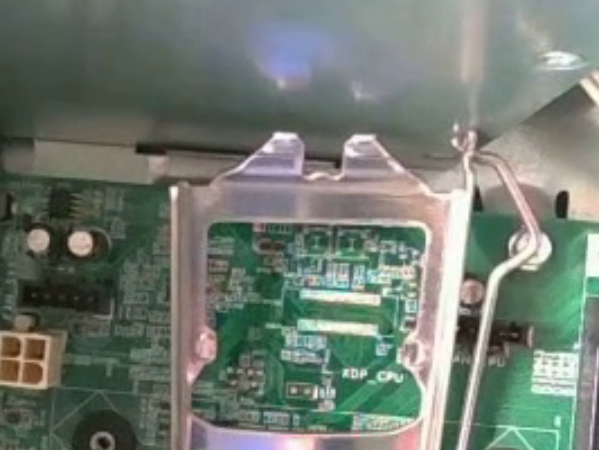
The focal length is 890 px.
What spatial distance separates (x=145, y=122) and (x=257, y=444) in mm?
60

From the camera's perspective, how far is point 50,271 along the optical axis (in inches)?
6.42

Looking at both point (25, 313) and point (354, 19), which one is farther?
point (25, 313)

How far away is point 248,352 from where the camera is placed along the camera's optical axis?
165 millimetres

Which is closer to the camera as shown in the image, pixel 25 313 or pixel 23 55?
pixel 23 55

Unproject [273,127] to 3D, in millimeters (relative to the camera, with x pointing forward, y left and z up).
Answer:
(151, 5, 16)

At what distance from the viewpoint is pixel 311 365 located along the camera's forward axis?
0.544 ft

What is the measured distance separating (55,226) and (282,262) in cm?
4.3

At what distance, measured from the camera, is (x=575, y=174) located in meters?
0.18

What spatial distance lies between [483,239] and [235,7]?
0.09 metres

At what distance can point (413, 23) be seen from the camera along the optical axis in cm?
9.4

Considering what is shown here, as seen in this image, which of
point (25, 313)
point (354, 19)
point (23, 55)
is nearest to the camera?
point (354, 19)

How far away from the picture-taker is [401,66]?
4.33 inches

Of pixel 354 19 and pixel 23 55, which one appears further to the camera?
pixel 23 55

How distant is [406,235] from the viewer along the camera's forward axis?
6.65 inches

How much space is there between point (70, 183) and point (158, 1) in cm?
8.1

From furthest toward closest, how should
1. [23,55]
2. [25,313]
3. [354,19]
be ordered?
[25,313] > [23,55] > [354,19]

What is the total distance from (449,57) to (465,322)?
0.213 ft

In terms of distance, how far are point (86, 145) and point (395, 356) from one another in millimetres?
73

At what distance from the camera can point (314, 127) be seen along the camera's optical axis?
14.9 cm

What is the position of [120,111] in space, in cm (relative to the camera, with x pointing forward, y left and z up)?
(14.6, 3.0, 1.9)

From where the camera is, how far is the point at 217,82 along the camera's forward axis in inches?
4.82

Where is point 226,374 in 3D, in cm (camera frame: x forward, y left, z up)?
(16.5, 1.4, -2.8)
